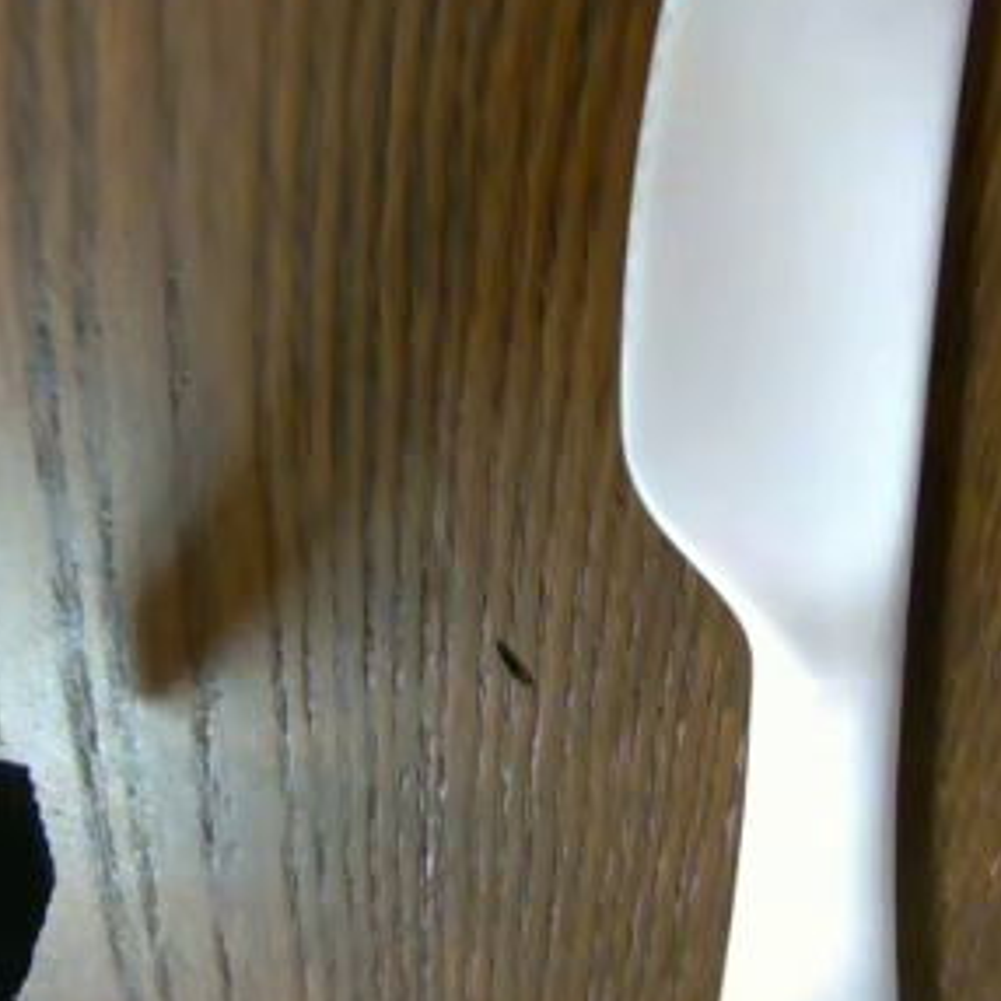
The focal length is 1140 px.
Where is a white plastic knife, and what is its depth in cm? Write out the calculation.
Position in the image: (792, 152)
Edge pixels: (623, 392), (919, 417)
Apparent span = sqrt((919 - 623)**2 + (417 - 392)**2) = 297 px
Real span ~ 2.2 cm
Distance = focal length * real span / apparent span = 1140 * 2.2 / 297 = 8.4 cm
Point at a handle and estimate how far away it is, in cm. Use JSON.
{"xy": [810, 985], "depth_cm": 11.2}
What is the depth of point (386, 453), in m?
0.093
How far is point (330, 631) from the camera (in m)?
0.101
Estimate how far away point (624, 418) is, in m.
0.087
